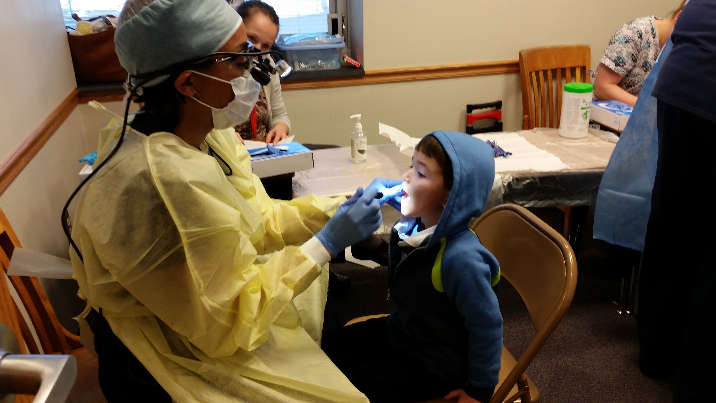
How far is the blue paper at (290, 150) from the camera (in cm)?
163.8
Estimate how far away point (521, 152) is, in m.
1.872
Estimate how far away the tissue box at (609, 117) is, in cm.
207.2
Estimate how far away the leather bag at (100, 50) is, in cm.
252.1
